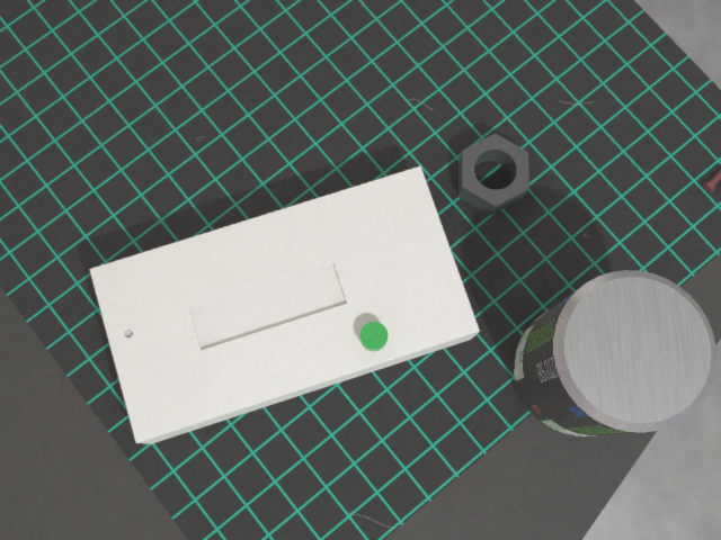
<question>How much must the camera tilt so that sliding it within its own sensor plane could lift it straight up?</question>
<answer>78 degrees</answer>
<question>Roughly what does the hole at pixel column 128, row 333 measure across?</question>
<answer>0.5 cm</answer>
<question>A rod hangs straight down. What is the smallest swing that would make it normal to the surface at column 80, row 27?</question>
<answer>0 degrees</answer>
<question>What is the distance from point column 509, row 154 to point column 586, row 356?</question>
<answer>15.6 cm</answer>
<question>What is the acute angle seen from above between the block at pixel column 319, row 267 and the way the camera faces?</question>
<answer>71 degrees</answer>
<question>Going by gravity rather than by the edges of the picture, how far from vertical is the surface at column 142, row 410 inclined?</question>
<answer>90 degrees</answer>
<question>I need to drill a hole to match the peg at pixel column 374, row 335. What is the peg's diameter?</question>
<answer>1.5 cm</answer>
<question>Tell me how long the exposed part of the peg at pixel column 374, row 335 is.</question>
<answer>1.0 cm</answer>
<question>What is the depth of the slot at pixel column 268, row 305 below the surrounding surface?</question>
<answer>0.4 cm</answer>
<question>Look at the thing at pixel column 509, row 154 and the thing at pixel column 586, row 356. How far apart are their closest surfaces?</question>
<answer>6.7 cm</answer>
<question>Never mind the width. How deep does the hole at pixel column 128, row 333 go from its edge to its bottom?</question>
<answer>0.3 cm</answer>
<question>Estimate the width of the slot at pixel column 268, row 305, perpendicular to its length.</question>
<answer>2.4 cm</answer>
